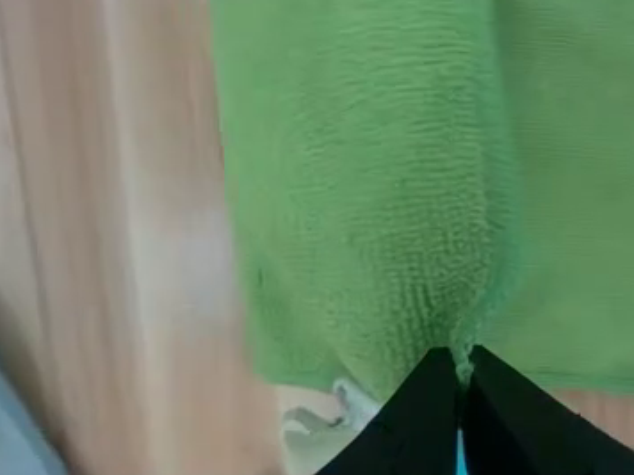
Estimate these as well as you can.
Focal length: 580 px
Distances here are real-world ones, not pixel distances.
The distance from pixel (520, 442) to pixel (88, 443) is 18.3 cm.
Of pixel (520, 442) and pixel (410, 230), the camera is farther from pixel (410, 230).
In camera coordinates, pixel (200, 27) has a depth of 19.8 cm.
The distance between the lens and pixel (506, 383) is 8.2 cm.
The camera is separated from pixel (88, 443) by 20.8 cm.
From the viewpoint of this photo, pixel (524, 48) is 18.2 cm away.
